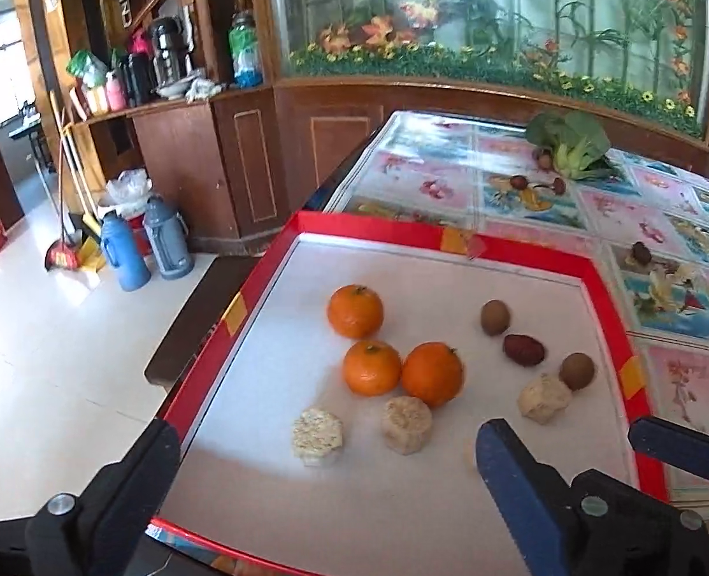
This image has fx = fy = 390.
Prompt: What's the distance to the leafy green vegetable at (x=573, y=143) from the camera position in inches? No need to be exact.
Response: Around 19 inches.

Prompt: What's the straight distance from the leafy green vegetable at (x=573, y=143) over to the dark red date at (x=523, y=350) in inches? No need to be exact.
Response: They're about 16 inches apart.

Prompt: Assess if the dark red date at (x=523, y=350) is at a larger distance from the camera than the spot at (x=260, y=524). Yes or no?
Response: Yes.

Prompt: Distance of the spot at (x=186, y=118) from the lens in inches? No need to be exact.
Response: Close to 52 inches.

